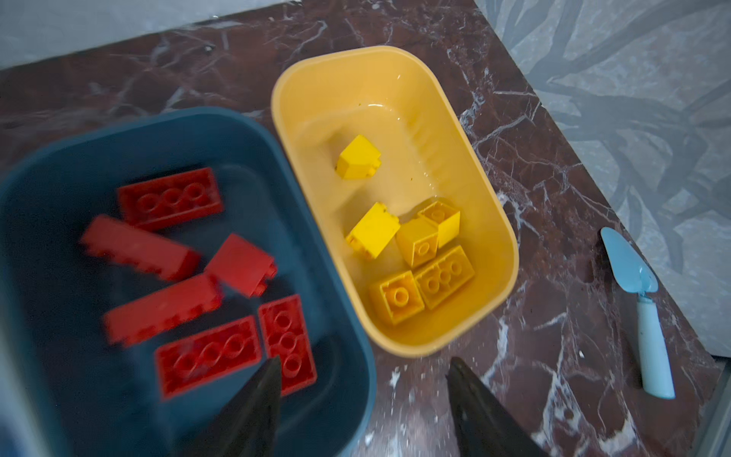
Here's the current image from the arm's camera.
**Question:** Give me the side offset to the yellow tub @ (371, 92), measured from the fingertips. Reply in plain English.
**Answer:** 10 millimeters right, more or less.

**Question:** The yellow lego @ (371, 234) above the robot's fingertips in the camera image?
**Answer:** Yes.

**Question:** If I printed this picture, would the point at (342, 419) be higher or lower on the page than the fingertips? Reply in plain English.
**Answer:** In the picture, the point at (342, 419) appears lower than the fingertips.

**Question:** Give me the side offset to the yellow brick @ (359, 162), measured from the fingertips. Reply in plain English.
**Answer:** 4 millimeters left, more or less.

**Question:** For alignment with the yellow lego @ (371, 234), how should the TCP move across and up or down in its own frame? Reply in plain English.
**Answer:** Shift 8 millimeters right and 22 millimeters down.

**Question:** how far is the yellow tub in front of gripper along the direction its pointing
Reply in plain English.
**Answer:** Looks like 257 millimeters.

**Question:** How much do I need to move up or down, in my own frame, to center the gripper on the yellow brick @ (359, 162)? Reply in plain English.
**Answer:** That's 29 millimeters up, gripper frame.

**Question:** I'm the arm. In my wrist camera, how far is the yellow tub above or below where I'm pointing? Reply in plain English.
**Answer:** Shift 85 millimeters up to line up.

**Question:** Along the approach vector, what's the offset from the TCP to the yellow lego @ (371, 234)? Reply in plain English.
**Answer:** Approximately 143 millimeters.

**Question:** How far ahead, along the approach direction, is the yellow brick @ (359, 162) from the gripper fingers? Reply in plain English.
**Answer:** The yellow brick @ (359, 162) is 184 millimeters ahead.

